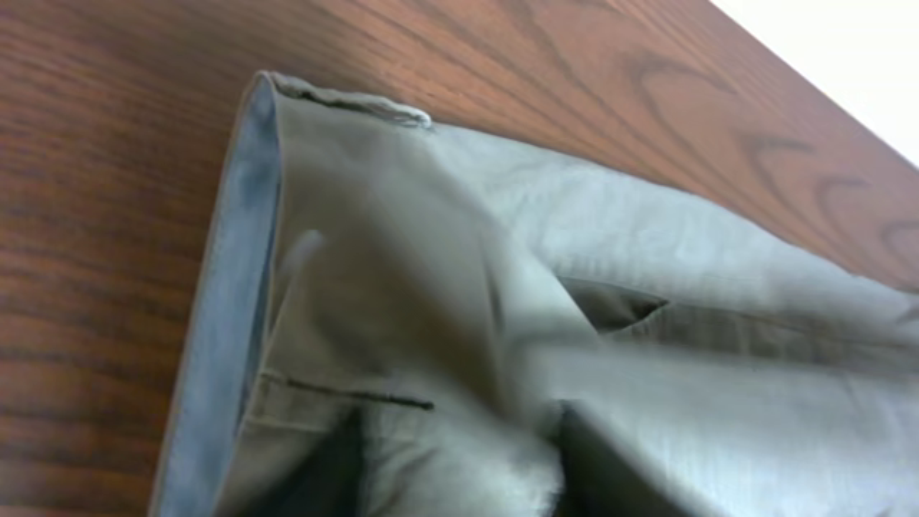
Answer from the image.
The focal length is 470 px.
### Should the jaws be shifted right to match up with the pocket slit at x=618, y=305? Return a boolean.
True

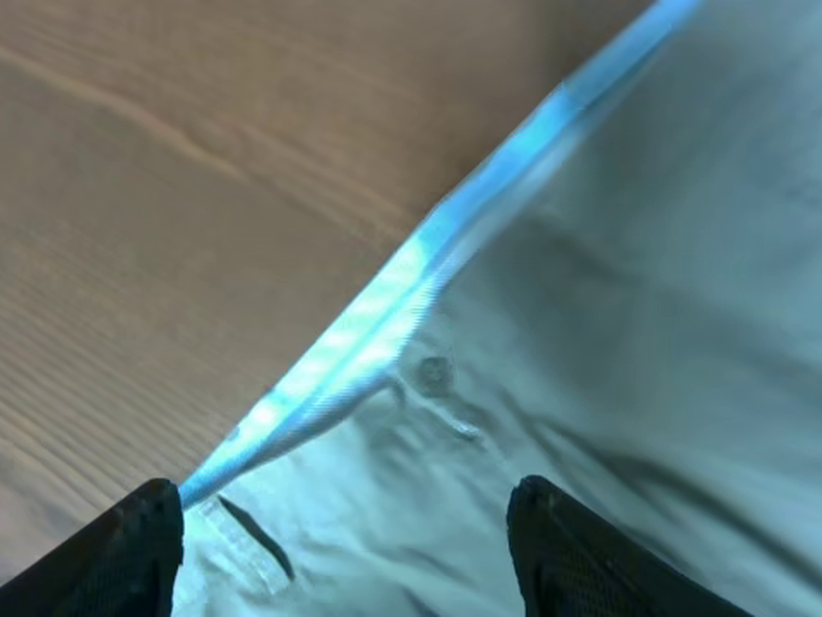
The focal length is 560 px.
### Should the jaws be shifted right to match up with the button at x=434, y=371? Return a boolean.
True

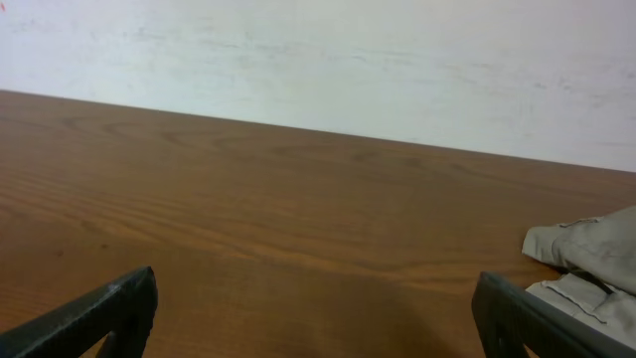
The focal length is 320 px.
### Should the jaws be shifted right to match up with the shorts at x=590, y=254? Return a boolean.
True

